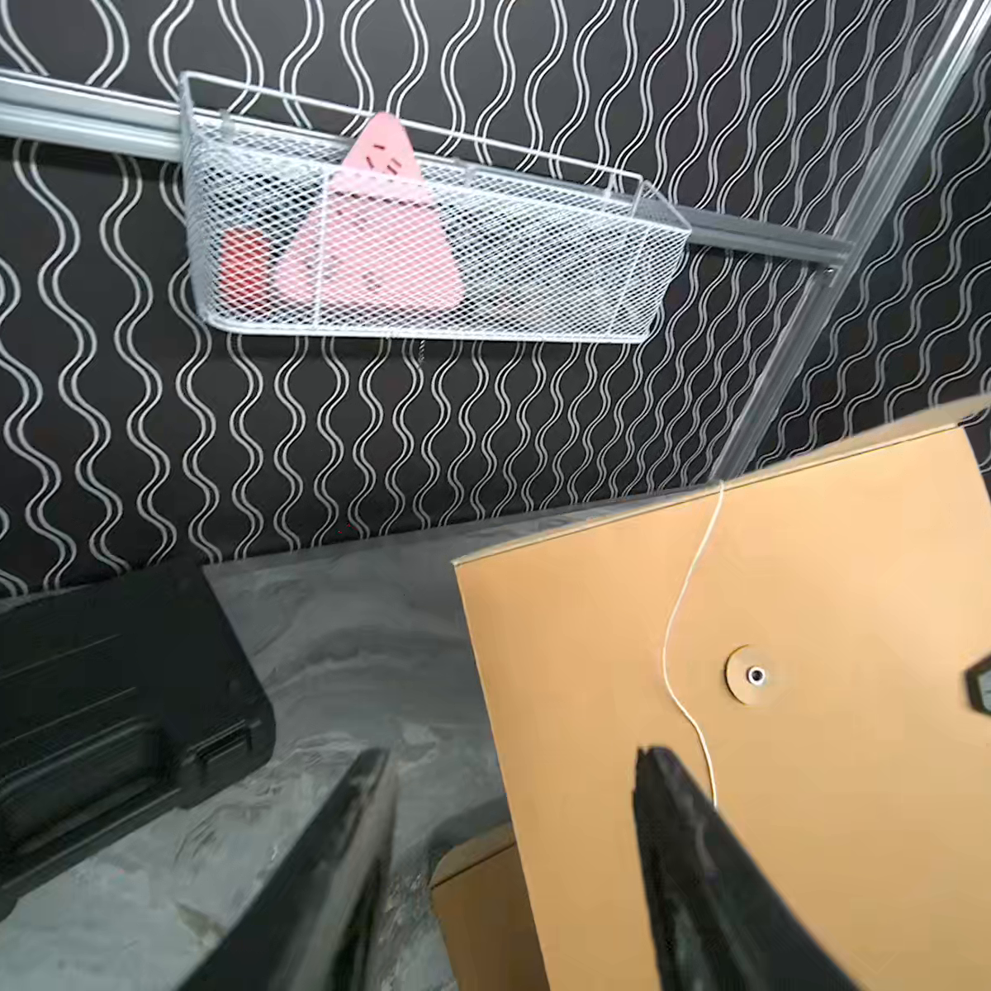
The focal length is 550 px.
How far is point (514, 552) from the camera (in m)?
0.239
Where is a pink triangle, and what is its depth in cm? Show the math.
Pixel: (371, 245)
Endpoints: (367, 305), (376, 115)
Apparent size = sqrt((376 - 367)^2 + (305 - 115)^2) = 190 px
Real size ≈ 13.3 cm
Depth = focal length * real size / apparent size = 550 * 13.3 / 190 = 38.5 cm
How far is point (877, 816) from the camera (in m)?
0.228
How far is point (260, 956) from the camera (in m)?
0.058
